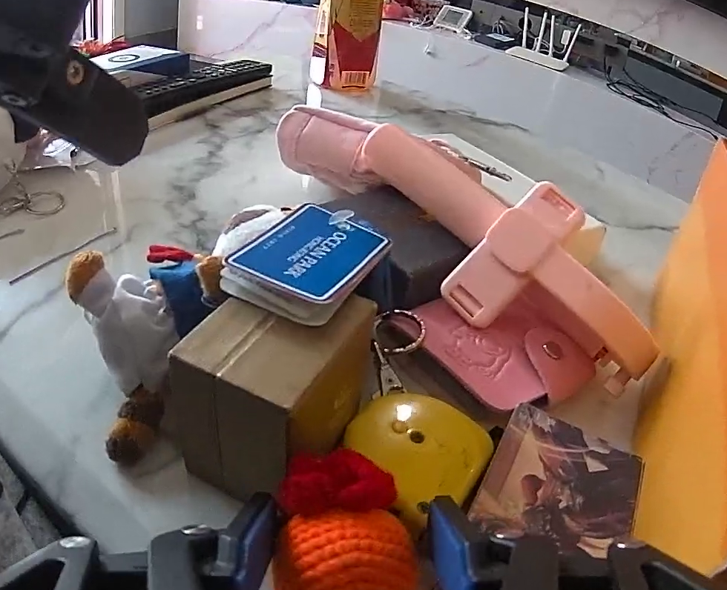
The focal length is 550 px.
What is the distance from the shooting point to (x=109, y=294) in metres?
0.18

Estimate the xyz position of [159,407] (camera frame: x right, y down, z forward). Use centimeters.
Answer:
(-7.4, 3.9, 19.0)

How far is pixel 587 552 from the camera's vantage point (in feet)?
0.50

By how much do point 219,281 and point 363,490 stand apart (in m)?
0.10

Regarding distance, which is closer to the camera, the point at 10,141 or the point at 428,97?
the point at 10,141

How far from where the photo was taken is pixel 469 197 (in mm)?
260

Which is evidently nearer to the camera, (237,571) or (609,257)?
(237,571)

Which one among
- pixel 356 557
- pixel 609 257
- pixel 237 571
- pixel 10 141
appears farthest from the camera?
pixel 609 257

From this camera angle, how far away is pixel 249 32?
2.10m

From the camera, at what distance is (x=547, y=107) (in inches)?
62.61

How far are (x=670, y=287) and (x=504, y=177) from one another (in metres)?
0.11

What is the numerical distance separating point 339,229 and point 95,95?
0.391 feet

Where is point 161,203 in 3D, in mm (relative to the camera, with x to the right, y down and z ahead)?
(-126, -61, 335)

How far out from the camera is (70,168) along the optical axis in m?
0.36

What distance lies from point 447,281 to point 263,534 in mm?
160

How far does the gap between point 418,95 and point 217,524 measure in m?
0.55

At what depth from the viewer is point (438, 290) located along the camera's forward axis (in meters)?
0.26

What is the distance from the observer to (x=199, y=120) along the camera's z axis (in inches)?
18.28

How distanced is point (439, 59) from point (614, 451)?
5.755 feet

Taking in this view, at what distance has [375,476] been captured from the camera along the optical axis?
0.12 m

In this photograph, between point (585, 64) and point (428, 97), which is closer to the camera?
point (428, 97)

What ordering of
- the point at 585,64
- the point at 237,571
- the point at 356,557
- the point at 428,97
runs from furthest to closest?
1. the point at 585,64
2. the point at 428,97
3. the point at 356,557
4. the point at 237,571

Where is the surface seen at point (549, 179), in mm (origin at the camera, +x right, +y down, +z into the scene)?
(162, -105, 467)
